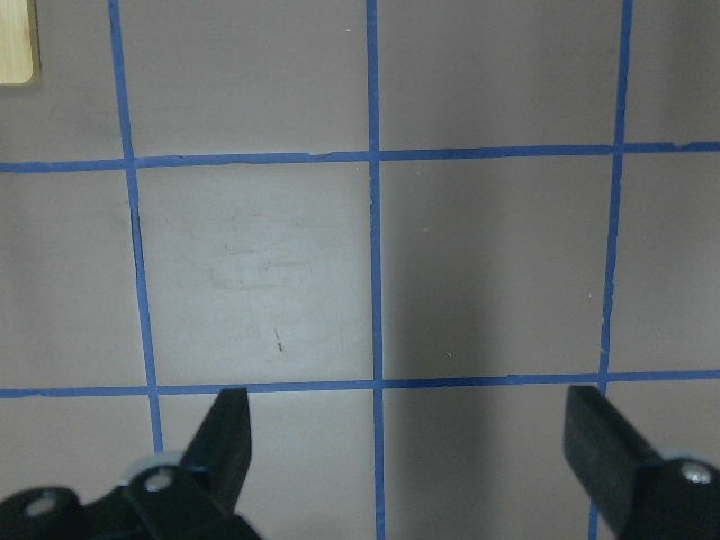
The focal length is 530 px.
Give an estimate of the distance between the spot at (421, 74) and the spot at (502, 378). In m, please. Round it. About 0.32 m.
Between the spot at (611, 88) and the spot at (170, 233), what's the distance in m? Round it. About 0.46 m.
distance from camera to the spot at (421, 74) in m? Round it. About 0.50 m.
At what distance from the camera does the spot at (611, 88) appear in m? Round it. About 0.51 m.
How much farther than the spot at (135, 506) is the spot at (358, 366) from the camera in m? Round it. About 0.47 m.
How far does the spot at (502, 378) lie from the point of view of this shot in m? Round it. About 0.56 m.
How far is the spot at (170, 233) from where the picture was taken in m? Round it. About 0.53 m.
